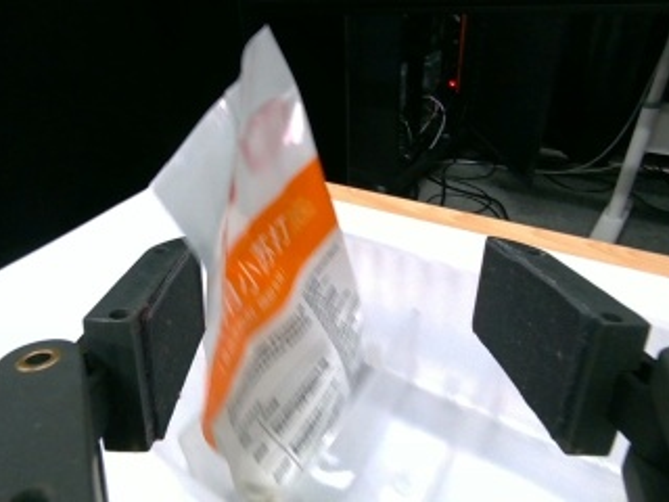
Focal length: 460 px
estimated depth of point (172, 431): 0.265 meters
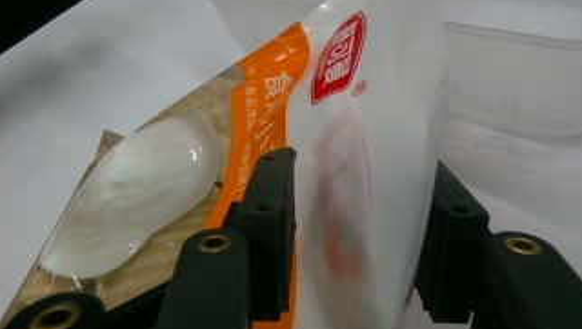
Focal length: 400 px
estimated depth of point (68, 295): 0.062 meters
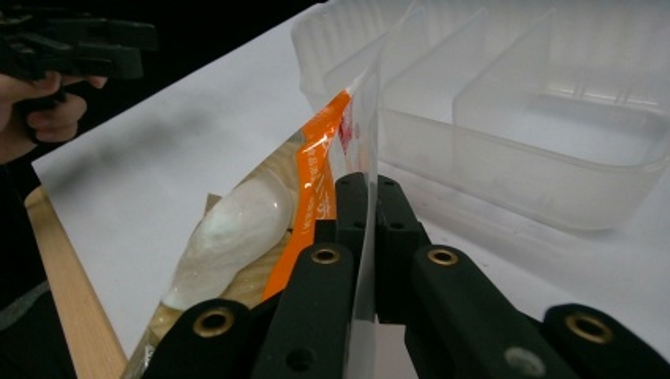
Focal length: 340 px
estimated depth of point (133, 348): 0.193 meters
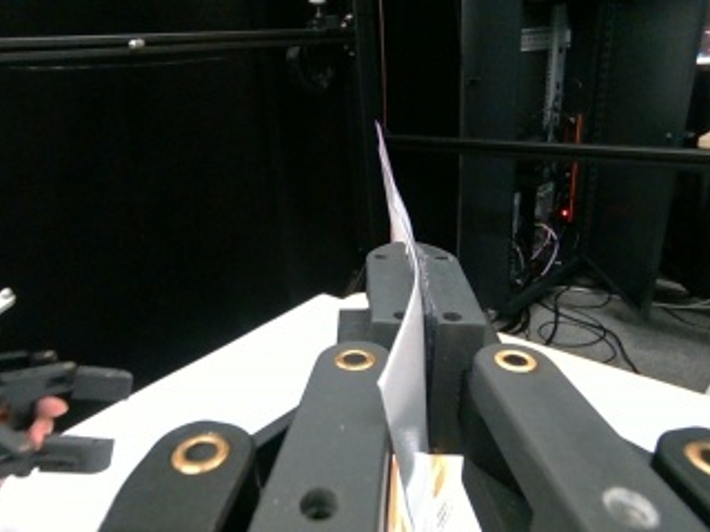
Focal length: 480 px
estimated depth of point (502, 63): 1.498 meters
